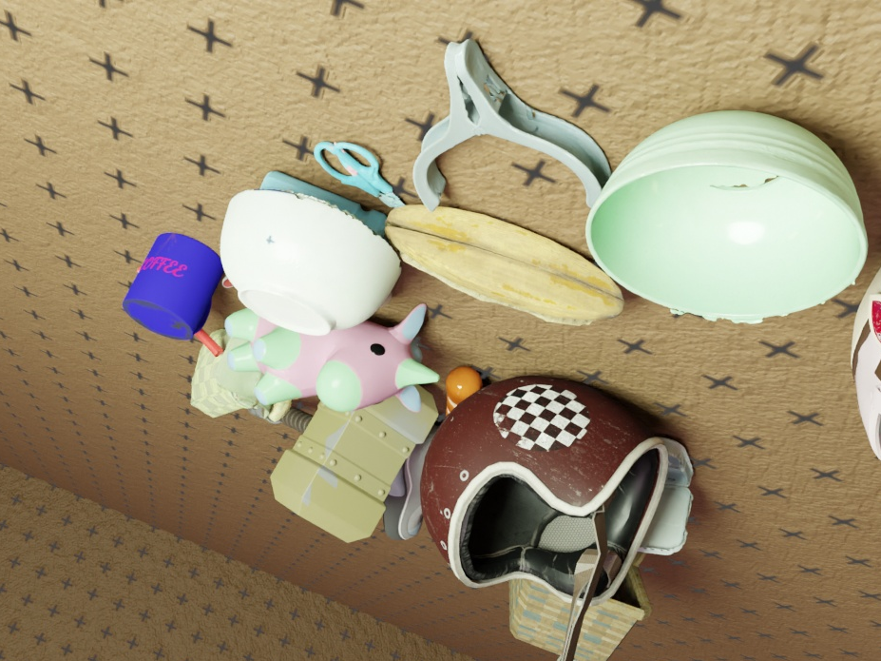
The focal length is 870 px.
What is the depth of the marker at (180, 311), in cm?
99.0
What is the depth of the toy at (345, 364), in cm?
89.4
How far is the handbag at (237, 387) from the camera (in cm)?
103.9
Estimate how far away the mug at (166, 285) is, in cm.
93.2
